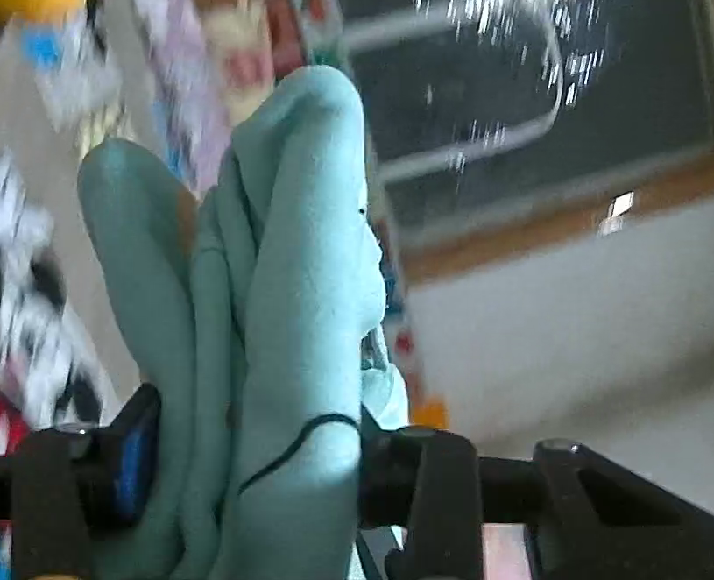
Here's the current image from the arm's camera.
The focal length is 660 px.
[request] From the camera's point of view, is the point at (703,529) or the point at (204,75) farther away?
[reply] The point at (204,75).
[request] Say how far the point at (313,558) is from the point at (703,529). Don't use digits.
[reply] Six centimetres.
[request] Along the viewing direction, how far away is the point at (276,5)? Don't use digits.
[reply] One hundred sixty-six centimetres.
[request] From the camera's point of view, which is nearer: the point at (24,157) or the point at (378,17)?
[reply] The point at (24,157).
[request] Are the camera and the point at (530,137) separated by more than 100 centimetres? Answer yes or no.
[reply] Yes.
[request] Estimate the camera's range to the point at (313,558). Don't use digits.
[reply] Ten centimetres.
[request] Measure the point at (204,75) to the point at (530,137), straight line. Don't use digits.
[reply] One hundred ten centimetres.
